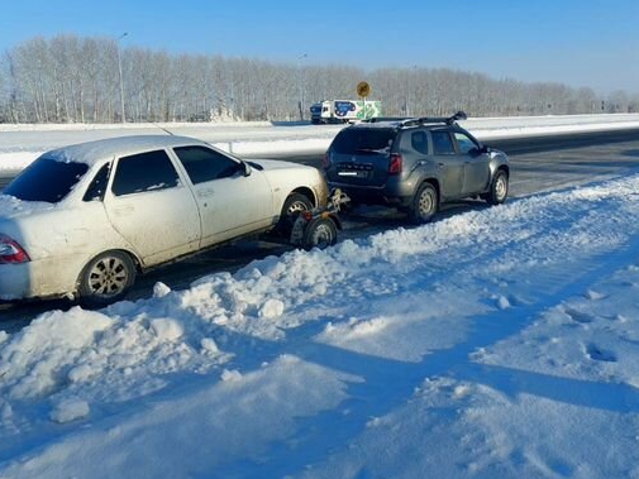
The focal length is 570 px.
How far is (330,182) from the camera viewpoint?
10.2m

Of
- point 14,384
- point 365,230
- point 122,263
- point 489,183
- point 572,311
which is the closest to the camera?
point 14,384

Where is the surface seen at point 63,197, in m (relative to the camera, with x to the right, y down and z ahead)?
(-2.56, -0.43, 5.78)

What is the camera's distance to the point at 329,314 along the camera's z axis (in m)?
5.18

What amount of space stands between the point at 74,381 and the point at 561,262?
17.5 ft

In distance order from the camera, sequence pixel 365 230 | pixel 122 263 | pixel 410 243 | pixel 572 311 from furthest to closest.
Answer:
pixel 365 230 → pixel 410 243 → pixel 122 263 → pixel 572 311

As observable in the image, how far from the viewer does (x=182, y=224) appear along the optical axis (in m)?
6.61

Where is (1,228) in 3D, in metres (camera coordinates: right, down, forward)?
(-2.92, -0.11, 5.35)

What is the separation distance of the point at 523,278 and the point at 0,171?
2031 centimetres

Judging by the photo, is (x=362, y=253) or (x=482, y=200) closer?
(x=362, y=253)

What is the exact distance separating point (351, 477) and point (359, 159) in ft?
24.3

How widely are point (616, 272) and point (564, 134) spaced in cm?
4097

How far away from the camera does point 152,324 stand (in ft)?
15.6

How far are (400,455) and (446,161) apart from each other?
7983 millimetres

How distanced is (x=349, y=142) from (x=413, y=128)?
1147 millimetres

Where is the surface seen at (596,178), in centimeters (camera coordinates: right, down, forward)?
(796, -175, 1604)

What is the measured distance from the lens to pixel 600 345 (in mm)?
4286

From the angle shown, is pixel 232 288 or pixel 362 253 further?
pixel 362 253

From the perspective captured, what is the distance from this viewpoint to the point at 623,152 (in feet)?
83.0

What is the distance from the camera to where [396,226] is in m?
9.71

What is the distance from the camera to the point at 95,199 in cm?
592

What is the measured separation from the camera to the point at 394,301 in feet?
17.8

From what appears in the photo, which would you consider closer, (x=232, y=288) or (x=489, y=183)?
(x=232, y=288)
